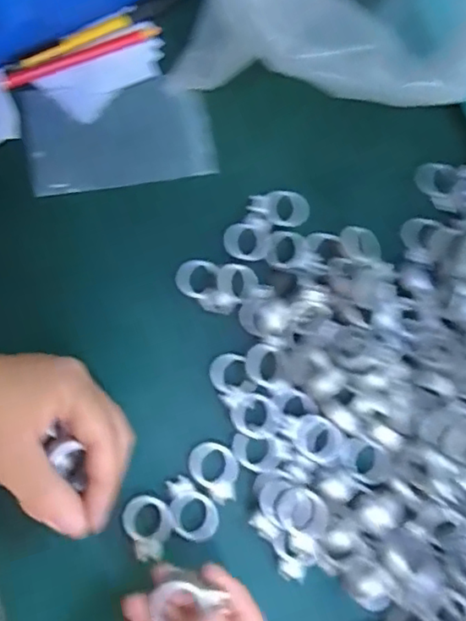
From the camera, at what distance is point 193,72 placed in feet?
1.293

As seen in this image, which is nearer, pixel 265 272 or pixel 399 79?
pixel 399 79

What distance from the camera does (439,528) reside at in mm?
377

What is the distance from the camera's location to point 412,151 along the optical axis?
42.1 centimetres

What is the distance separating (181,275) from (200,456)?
0.114 m

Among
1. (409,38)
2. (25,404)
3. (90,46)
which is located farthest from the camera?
(90,46)

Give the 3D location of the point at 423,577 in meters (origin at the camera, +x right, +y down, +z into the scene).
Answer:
(0.105, 0.146, 0.352)

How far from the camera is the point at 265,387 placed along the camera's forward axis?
1.210 feet

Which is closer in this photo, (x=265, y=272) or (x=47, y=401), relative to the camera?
(x=47, y=401)

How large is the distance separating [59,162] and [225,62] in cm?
13.7

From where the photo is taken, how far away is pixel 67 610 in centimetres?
36.3

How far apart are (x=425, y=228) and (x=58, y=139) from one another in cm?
26.7

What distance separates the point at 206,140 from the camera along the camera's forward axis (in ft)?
1.310

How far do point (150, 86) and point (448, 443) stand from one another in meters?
0.306

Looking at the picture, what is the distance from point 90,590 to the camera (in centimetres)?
37.1

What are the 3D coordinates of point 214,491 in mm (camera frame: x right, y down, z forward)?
(-13, 107, 362)

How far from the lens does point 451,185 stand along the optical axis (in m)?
0.410

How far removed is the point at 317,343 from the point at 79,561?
202 millimetres

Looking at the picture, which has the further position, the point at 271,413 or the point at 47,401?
the point at 271,413

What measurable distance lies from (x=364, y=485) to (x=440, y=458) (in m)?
0.048

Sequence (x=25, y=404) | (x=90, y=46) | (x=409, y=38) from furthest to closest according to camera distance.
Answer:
(x=90, y=46) → (x=409, y=38) → (x=25, y=404)

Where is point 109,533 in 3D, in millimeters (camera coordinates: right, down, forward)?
(-81, 141, 382)

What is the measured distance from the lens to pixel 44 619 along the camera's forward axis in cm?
35.6
